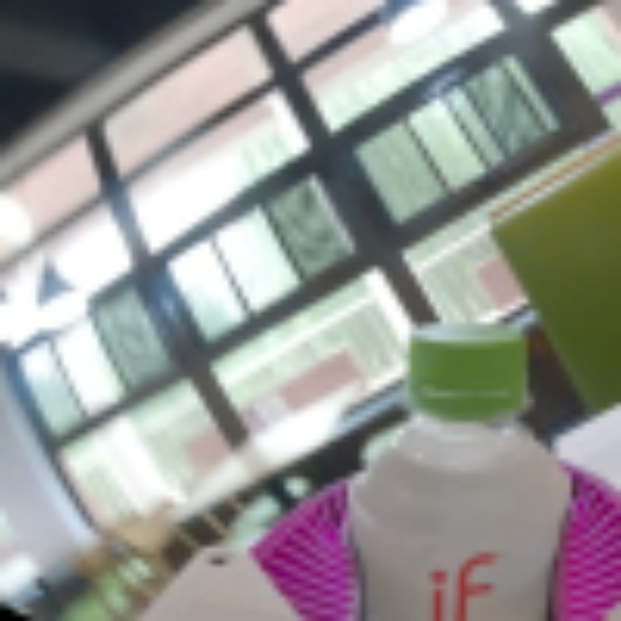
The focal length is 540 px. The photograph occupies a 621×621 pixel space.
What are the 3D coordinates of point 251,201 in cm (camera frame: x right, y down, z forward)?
(-37.6, -64.5, 326.9)

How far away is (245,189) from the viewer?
3269mm

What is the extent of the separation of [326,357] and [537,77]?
6.746 feet

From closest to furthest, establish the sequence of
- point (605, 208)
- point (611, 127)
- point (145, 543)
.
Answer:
1. point (605, 208)
2. point (145, 543)
3. point (611, 127)

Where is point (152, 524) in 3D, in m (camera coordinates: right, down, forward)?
(-0.707, 0.881, 2.073)

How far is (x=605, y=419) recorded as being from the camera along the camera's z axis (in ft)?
1.860

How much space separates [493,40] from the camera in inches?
106.40

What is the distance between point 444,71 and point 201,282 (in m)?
1.927

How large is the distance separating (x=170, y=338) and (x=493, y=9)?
2.796m

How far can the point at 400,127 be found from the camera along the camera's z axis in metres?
2.970

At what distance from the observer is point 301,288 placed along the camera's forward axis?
3246 mm

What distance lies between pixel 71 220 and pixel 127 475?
1747 mm

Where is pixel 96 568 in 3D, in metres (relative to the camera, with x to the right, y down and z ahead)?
(-1.067, 1.170, 2.136)

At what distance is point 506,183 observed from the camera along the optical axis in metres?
2.806

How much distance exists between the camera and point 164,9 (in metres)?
2.928

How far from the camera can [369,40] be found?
9.811 feet

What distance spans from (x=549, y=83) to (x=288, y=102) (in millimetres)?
1560

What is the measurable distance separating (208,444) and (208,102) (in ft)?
7.063

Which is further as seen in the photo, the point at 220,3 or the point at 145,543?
the point at 220,3

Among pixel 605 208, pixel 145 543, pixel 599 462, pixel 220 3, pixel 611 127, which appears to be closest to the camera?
pixel 599 462

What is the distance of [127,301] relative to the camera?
341.0 centimetres

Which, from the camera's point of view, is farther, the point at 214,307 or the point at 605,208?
the point at 214,307

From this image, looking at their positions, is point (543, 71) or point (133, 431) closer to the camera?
point (543, 71)
